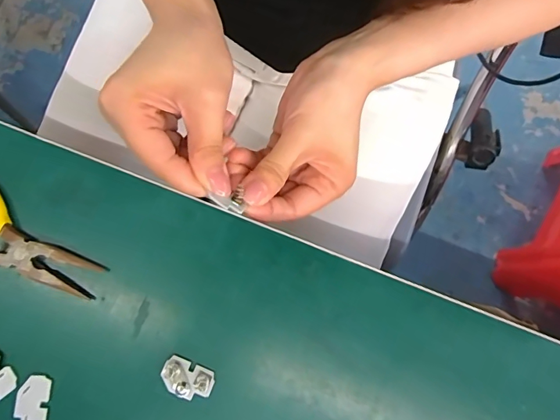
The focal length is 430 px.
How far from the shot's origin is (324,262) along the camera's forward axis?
0.241m

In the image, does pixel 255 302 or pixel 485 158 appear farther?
pixel 485 158

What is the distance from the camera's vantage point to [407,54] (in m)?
0.279

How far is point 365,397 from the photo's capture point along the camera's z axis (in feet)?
0.764

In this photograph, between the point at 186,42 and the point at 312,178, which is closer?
the point at 186,42

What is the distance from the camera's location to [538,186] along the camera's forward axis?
99.3cm

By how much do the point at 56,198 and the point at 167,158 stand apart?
69 millimetres

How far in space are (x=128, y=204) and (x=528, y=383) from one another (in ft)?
0.763

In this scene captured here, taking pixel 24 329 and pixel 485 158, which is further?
pixel 485 158

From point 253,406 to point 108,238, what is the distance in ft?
0.386

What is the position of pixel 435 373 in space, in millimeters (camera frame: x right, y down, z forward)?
(80, 82, 233)

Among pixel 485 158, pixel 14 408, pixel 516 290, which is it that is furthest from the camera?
pixel 516 290

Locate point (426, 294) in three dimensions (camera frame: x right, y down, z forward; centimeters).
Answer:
(7.8, 4.3, 23.6)

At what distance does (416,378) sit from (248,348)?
0.288 ft

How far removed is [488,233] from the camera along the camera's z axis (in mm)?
973

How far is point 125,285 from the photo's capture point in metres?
0.241

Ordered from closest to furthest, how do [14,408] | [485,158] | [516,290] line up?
1. [14,408]
2. [485,158]
3. [516,290]

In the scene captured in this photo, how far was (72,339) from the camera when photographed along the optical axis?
23.6 cm

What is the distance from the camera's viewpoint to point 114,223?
0.245 meters

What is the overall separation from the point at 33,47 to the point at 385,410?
119.1cm

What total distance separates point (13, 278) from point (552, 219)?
35.50 inches

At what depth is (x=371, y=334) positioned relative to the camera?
0.772 feet

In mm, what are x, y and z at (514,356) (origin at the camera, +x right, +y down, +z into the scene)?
(121, 74, 234)
